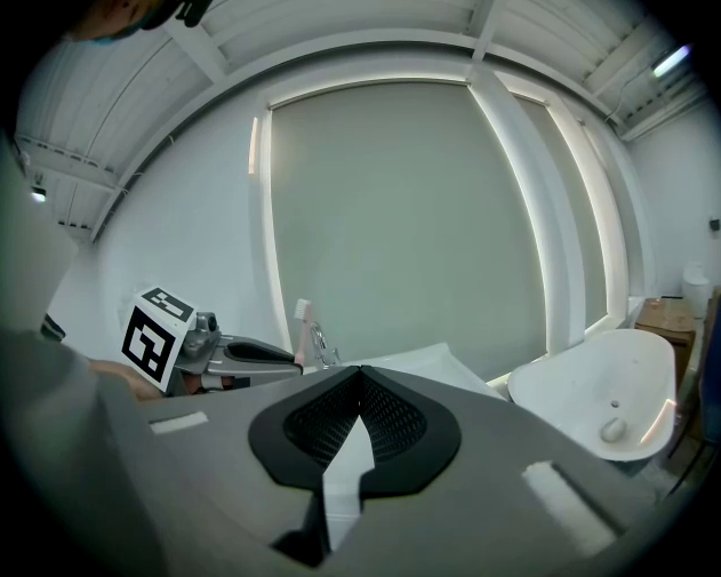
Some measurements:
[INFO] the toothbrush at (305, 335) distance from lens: 20 cm
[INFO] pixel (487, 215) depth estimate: 78 cm
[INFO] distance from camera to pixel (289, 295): 85 cm
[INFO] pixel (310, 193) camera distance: 83 cm
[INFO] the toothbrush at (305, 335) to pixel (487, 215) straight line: 106 cm
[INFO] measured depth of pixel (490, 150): 76 cm
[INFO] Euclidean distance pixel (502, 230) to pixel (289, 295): 121 cm
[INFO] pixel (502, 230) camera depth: 78 cm
